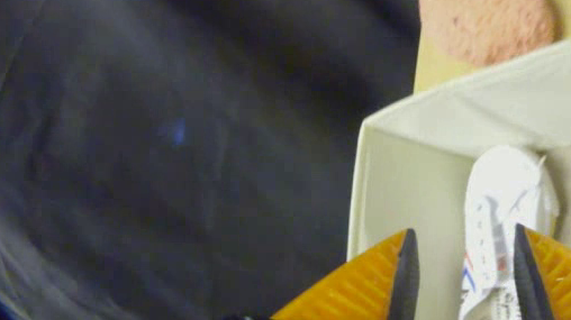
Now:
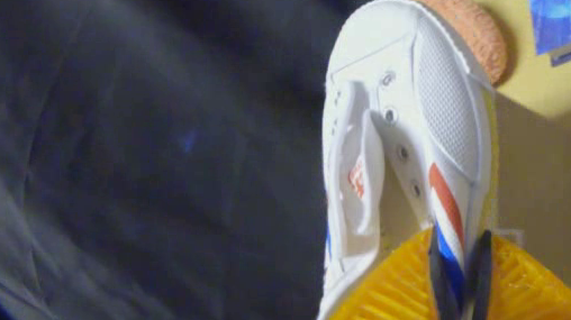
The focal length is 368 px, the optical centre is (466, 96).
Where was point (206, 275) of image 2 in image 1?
[187, 288]
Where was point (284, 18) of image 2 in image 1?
out of view
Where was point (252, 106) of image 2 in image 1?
[238, 89]
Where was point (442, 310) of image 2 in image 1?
on the gripper
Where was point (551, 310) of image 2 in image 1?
on the gripper
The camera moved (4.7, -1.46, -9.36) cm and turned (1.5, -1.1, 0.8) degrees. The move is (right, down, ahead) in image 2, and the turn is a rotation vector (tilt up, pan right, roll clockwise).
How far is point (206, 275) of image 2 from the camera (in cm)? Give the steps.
Match in image 1: (187, 288)
Lens distortion: too large to triangulate
Depth ≈ 43.5 cm
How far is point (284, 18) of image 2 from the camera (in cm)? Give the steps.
Match in image 1: out of view, so can't triangulate
Depth ≈ 67.6 cm
